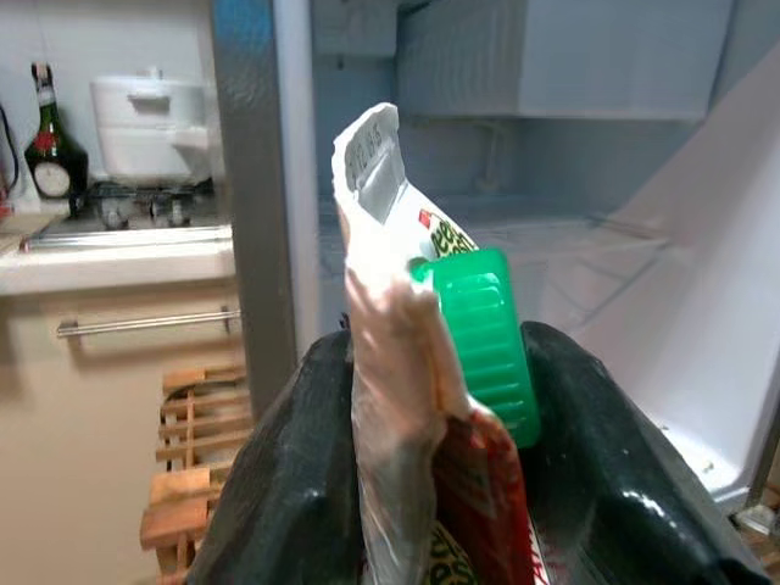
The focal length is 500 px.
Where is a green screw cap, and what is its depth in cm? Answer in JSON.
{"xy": [472, 283], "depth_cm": 6.9}
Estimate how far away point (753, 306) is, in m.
0.377
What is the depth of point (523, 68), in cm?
32.3
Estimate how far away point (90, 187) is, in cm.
92.5
